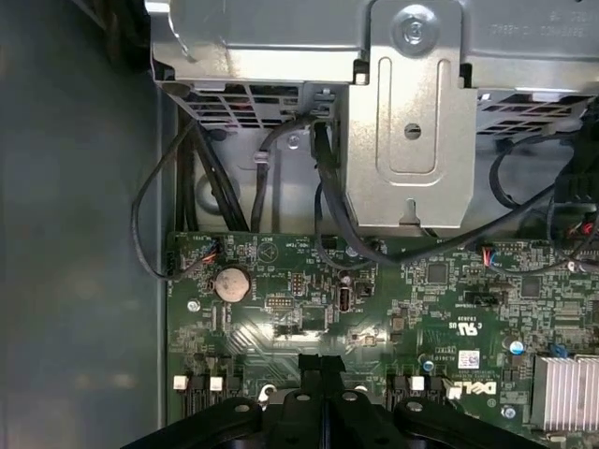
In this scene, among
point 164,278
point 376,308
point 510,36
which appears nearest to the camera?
point 510,36

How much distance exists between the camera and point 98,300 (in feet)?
0.50

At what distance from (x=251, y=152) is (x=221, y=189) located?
0.03 meters

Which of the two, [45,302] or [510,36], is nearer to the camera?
[45,302]

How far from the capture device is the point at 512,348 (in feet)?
0.73

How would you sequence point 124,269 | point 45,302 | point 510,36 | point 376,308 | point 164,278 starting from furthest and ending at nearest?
point 376,308 → point 164,278 → point 124,269 → point 510,36 → point 45,302

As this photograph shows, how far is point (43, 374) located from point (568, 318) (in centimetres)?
27.4

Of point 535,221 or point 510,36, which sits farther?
point 535,221

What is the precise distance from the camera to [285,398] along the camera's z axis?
0.384 feet

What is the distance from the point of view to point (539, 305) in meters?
0.23

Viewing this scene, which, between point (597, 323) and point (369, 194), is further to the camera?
point (597, 323)

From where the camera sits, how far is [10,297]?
0.10 metres

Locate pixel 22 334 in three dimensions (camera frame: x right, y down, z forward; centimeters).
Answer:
(-8.1, 3.1, 10.8)

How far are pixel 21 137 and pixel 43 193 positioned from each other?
0.02 metres

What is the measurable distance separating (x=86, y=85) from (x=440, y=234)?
20.4 cm

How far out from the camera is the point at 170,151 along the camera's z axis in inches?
7.81

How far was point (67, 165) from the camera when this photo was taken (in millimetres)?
126

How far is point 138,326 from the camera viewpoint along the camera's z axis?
0.19 metres

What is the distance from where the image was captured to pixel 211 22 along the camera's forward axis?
0.14 meters

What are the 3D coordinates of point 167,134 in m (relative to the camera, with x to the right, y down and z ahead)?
(-0.079, -0.056, 0.219)

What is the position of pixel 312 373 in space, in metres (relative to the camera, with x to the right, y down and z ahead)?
(0.005, 0.054, 0.139)

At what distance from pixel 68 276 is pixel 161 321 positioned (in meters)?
0.10

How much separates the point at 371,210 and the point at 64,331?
11.8 centimetres
